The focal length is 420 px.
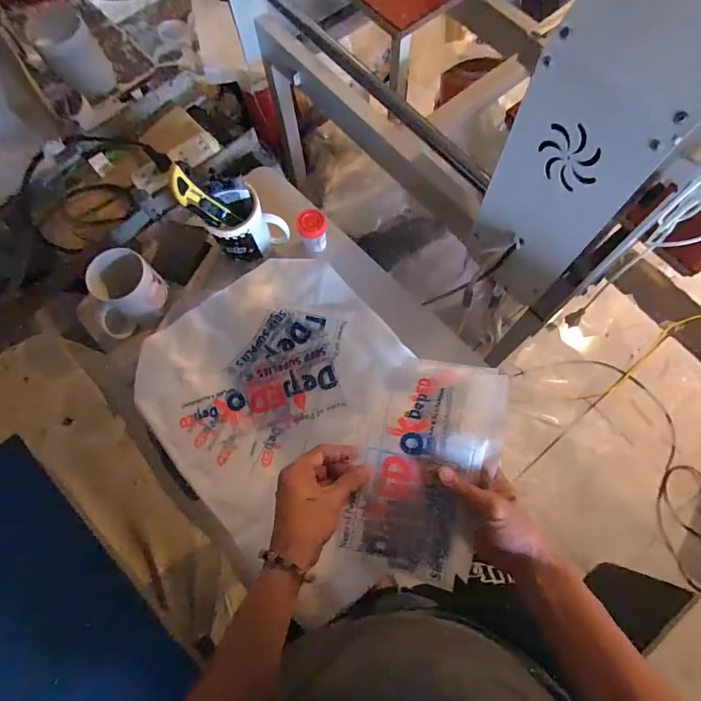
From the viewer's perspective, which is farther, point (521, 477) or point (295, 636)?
point (521, 477)

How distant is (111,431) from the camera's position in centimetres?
60.0

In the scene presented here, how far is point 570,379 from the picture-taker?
1.338 m

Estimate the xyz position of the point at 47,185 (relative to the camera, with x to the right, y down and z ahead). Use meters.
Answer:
(-0.480, -0.260, 0.693)

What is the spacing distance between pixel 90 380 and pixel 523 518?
616 mm

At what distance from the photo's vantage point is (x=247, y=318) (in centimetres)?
61.8

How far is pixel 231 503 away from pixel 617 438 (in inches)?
47.08

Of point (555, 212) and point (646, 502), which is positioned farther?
point (646, 502)

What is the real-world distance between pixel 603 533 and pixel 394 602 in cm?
91.6

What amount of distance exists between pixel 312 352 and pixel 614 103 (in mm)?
432

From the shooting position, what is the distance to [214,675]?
1.192ft

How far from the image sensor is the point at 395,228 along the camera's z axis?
1167 mm

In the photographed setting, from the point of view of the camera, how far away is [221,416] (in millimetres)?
577

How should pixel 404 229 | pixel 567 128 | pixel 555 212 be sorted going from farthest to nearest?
1. pixel 404 229
2. pixel 555 212
3. pixel 567 128

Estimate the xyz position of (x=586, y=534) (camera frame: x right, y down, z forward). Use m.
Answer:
(0.658, 0.514, 1.118)

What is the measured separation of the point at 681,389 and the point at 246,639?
144.7 centimetres

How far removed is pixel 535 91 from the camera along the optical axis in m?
0.445

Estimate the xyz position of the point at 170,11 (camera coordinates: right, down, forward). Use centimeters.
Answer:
(-56.8, -107.3, 139.5)

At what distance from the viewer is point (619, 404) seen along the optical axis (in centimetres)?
128.3

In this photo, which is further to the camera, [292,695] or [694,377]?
[694,377]

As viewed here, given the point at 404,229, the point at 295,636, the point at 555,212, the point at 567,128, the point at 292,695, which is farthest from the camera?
the point at 404,229

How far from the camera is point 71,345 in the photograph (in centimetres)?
64.5

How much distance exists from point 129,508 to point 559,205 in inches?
26.78
